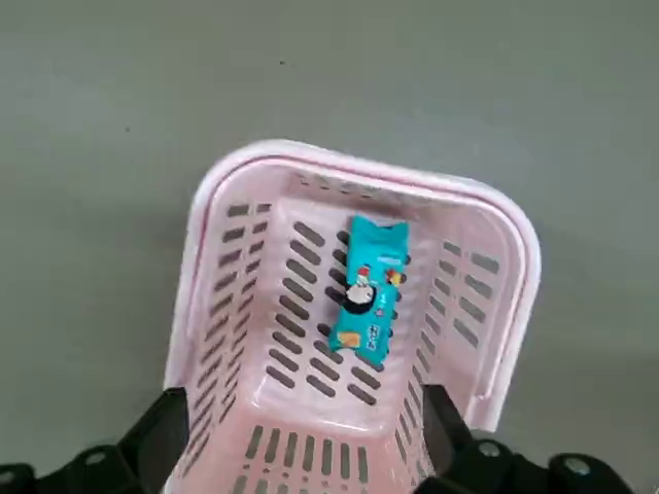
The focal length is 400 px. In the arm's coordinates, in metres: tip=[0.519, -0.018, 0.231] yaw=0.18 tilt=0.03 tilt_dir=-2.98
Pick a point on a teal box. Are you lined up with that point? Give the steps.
Teal box: pixel (369, 289)
Spot straight below the gripper: (330, 279)
Error right in the image ≈ 0.034 m
Error up in the image ≈ -0.002 m
Image right, in the arm's axes = (cos(yaw), sin(yaw)) = (cos(0.18), sin(0.18)) = (0.984, 0.179)
Image up, in the arm's axes = (-sin(yaw), cos(yaw)) = (-0.179, 0.984)
Move = error right × image right + error up × image up = 0.034 × (0.984, 0.179) + (-0.002) × (-0.179, 0.984) = (0.034, 0.004) m
New position = tip + move = (0.519, -0.018) + (0.034, 0.004) = (0.553, -0.014) m
Distance to move = √(0.034² + 0.004²) = 0.034 m
Lined up (within 0.02 m)? 0.034 ≥ 0.02, so no
